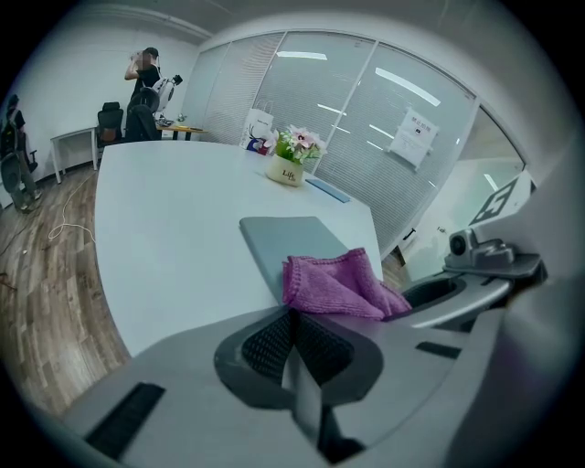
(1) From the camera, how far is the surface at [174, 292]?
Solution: 88 mm
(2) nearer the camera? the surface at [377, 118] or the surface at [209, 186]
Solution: The surface at [209, 186]
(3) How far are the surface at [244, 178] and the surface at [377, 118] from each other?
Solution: 1380 mm
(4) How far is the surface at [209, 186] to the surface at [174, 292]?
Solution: 227 mm
